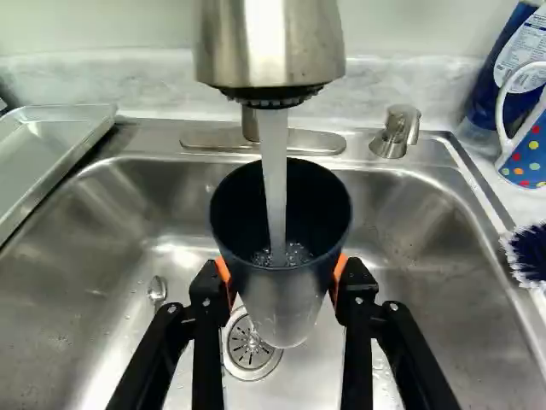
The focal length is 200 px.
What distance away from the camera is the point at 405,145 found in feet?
0.973

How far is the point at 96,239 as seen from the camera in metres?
0.316

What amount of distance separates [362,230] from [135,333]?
441 mm

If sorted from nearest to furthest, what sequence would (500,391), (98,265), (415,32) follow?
1. (500,391)
2. (415,32)
3. (98,265)

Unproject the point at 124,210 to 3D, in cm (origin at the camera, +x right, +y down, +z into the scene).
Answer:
(-26.9, -0.5, 34.7)

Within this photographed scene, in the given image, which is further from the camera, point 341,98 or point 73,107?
point 73,107

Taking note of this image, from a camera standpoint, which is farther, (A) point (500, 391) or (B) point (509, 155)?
(B) point (509, 155)

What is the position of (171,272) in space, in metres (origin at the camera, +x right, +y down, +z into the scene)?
(-0.220, 0.118, 0.409)

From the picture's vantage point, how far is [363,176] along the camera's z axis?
29.9 cm

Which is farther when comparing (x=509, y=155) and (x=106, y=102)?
(x=106, y=102)

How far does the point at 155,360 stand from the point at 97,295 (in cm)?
34.6

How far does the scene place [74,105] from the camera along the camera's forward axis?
14.40 inches

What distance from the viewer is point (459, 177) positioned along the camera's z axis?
0.910ft

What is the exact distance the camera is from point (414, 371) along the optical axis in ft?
0.287

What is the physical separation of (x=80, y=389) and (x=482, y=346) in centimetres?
53.3

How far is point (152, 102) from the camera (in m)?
0.366

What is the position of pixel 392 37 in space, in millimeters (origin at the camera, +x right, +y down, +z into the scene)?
(163, -258, 291)

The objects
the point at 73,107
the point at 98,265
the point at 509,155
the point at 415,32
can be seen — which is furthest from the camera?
the point at 73,107

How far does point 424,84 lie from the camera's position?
1.023ft

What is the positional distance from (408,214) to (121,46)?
1.750 ft

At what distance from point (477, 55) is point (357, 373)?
452 mm

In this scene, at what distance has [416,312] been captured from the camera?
310mm

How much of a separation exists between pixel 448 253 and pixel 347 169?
17.0 cm
